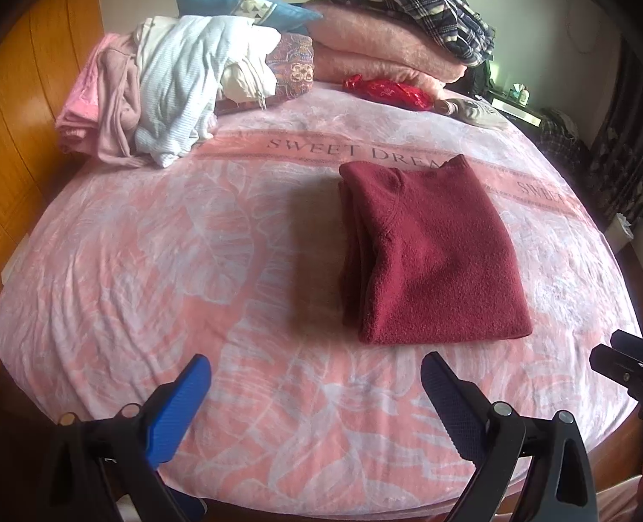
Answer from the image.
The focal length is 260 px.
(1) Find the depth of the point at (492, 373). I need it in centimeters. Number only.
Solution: 23.5
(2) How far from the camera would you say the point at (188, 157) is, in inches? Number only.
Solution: 19.7
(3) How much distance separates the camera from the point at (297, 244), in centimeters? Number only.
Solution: 33.8
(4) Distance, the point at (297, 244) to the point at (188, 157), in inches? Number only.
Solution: 14.9
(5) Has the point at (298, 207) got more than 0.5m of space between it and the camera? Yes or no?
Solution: No
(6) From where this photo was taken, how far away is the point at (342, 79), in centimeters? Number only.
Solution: 78.6
